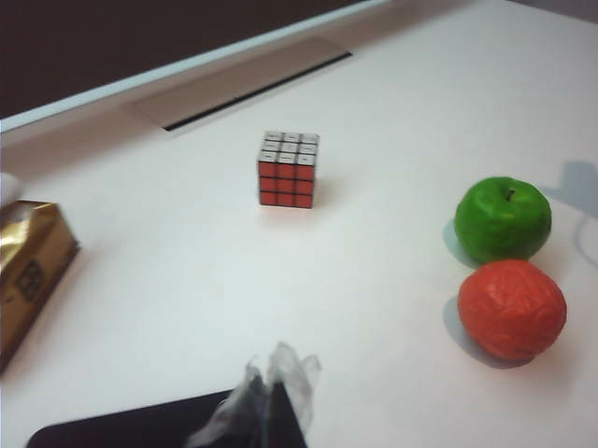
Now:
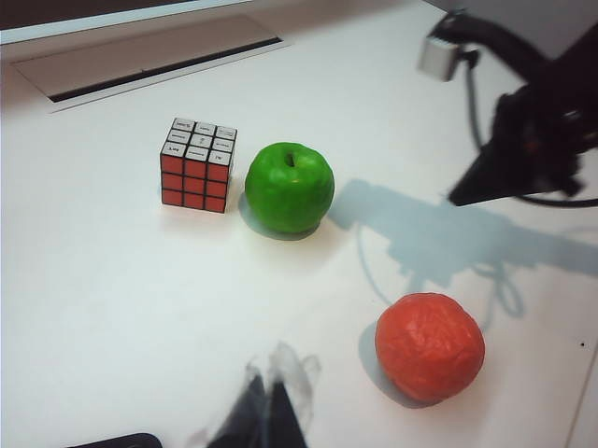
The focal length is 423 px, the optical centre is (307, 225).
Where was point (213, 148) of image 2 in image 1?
[299, 152]
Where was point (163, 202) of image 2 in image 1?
[261, 202]
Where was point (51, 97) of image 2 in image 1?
[165, 127]
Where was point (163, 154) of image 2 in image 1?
[259, 161]
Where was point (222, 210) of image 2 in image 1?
[310, 205]
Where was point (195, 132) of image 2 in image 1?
[285, 140]
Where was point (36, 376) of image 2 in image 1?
[177, 340]
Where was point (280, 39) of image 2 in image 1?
[351, 54]
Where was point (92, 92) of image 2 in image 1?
[196, 120]
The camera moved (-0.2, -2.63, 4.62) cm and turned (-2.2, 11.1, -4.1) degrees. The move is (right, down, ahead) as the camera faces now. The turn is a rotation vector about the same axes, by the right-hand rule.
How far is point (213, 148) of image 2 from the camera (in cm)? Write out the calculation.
Same point in image 1: (299, 152)
Lens distortion: small
Without the rotation = (299, 152) rotated by (2.2, -11.1, 4.1) degrees = (221, 130)
Shift in y = 130 - 148 = -18 px
Pixels from centre = 130 - 225 = -95 px
Depth = (focal length * move down - pixels from centre * move ahead) / shift = (423 * (-2.63) - (-95) * 4.62) / (-18) = (-1112.49 - (-438.9)) / (-18) = -673.59 / (-18) = 37.4 cm
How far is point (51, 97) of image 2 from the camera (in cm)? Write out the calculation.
Same point in image 1: (165, 127)
Lens distortion: small
Without the rotation = (165, 127) rotated by (2.2, -11.1, 4.1) degrees = (73, 86)
Shift in x = 73 - 51 = 22 px
Pixels from centre = 73 - 307 = -234 px
Depth = (focal length * move right - pixels from centre * move ahead) / shift = (423 * (-0.2) - (-234) * 4.62) / 22 = (-84.6 - (-1081.08)) / 22 = 996.48 / 22 = 45.3 cm
